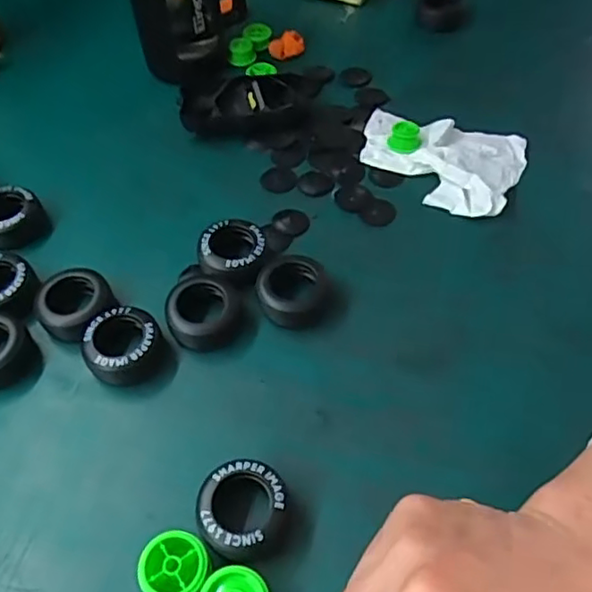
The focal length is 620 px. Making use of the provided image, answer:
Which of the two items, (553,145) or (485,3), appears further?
(485,3)

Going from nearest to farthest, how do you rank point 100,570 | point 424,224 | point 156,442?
point 100,570 < point 156,442 < point 424,224

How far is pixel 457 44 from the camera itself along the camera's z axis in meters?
0.584

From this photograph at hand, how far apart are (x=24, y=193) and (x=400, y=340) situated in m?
0.298

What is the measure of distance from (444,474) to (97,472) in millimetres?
197

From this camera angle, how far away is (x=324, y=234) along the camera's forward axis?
1.509ft

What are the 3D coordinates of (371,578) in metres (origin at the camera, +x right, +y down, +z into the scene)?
(0.027, 0.102, 0.225)

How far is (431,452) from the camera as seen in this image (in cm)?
36.2

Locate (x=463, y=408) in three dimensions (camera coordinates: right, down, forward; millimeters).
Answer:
(102, 69, 380)

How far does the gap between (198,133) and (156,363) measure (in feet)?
0.682

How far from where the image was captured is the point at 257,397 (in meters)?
0.385

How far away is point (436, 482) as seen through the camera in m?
0.349

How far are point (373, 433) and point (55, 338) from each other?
8.60 inches

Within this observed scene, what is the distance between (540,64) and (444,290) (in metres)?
0.278

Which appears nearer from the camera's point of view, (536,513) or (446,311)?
(536,513)

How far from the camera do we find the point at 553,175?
19.40 inches

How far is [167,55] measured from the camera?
0.546 metres

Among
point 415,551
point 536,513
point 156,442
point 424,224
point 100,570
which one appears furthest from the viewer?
point 424,224

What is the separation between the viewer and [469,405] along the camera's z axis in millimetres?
380

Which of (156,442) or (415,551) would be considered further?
(156,442)

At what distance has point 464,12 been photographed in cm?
57.6

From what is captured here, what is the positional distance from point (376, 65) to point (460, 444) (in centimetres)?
36.6

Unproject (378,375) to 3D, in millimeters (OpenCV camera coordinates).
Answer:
(53, 50, 396)
